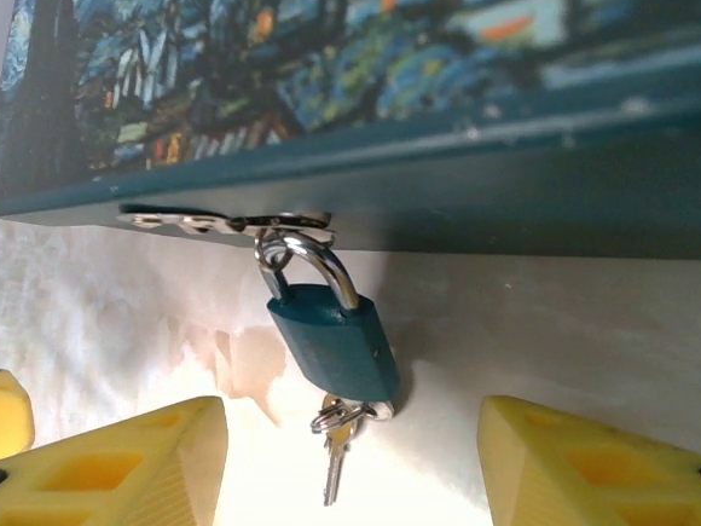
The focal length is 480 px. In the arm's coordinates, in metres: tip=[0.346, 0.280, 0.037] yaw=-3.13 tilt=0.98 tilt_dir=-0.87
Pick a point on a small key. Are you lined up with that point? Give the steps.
Small key: pixel (334, 463)
Going straight down, the gripper lands at: (426, 410)
Gap right in the image ≈ -0.028 m
Gap up in the image ≈ -0.016 m
Image right, in the arm's axes = (cos(yaw), sin(yaw)) = (cos(-3.13), sin(-3.13)) = (-1.000, -0.012)
Image up, in the arm's axes = (-sin(yaw), cos(yaw)) = (0.012, -1.000)
Move = gap right × image right + gap up × image up = -0.028 × (-1.000, -0.012) + (-0.016) × (0.012, -1.000) = (0.028, 0.016) m
New position = tip + move = (0.346, 0.280) + (0.028, 0.016) = (0.374, 0.296) m
Distance to move = √(0.028² + 0.016²) = 0.032 m
Lined up (within 0.02 m)? 0.032 ≥ 0.02, so no
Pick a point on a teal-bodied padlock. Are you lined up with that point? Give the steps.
Teal-bodied padlock: pixel (332, 345)
Going straight down, the gripper lands at: (426, 410)
Gap right in the image ≈ -0.002 m
Gap up in the image ≈ 0.014 m
Image right, in the arm's axes = (cos(yaw), sin(yaw)) = (cos(-3.13), sin(-3.13)) = (-1.000, -0.012)
Image up, in the arm's axes = (-sin(yaw), cos(yaw)) = (0.012, -1.000)
Move = gap right × image right + gap up × image up = -0.002 × (-1.000, -0.012) + 0.014 × (0.012, -1.000) = (0.002, -0.014) m
New position = tip + move = (0.346, 0.280) + (0.002, -0.014) = (0.348, 0.266) m
Distance to move = √(0.002² + (-0.014)²) = 0.014 m
Lined up (within 0.02 m)? 0.014 < 0.02, so yes
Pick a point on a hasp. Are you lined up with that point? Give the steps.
Hasp: pixel (224, 221)
Going straight down, the gripper lands at: (426, 410)
Gap right in the image ≈ -0.002 m
Gap up in the image ≈ 0.034 m
Image right, in the arm's axes = (cos(yaw), sin(yaw)) = (cos(-3.13), sin(-3.13)) = (-1.000, -0.012)
Image up, in the arm's axes = (-sin(yaw), cos(yaw)) = (0.012, -1.000)
Move = gap right × image right + gap up × image up = -0.002 × (-1.000, -0.012) + 0.034 × (0.012, -1.000) = (0.002, -0.034) m
New position = tip + move = (0.346, 0.280) + (0.002, -0.034) = (0.348, 0.246) m
Distance to move = √(0.002² + (-0.034)²) = 0.034 m
Lined up (within 0.02 m)? 0.034 ≥ 0.02, so no
